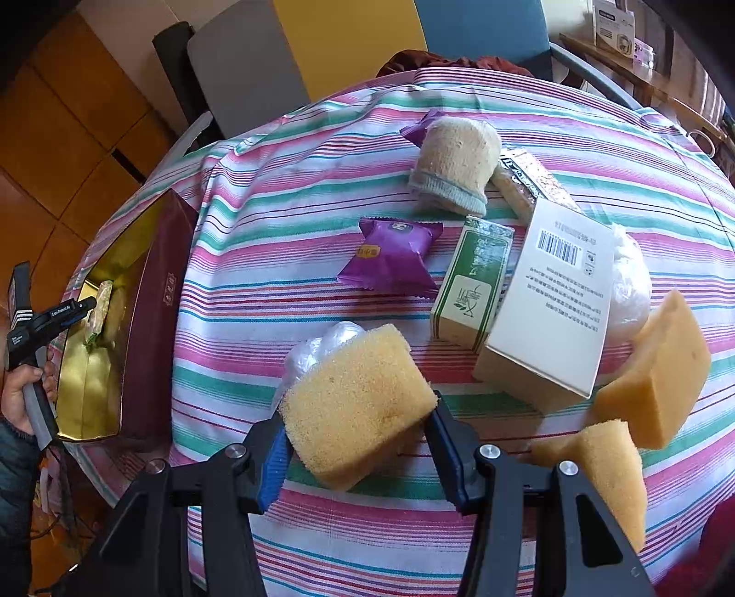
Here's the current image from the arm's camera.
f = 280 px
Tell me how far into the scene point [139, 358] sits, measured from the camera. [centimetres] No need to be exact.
17cm
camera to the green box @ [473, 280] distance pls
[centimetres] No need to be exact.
14cm
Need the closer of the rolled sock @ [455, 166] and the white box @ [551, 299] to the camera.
The white box
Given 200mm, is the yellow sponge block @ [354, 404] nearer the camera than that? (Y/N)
Y
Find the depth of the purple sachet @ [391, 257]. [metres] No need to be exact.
0.15m
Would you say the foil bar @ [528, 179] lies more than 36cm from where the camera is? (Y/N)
N
